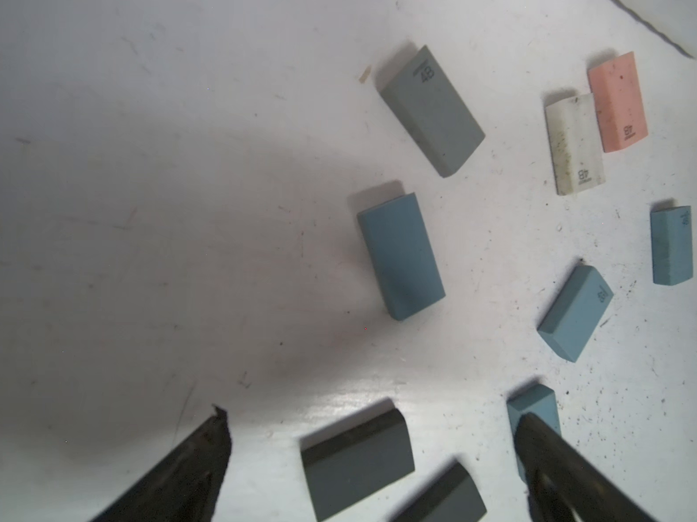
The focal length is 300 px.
What lateral correction lines the TCP up with the blue eraser seen at column 580, row 304?
right 4.4 in
Robot, how far forward along the approach axis is the blue eraser seen at column 580, row 304 from your fingertips?
2.7 in
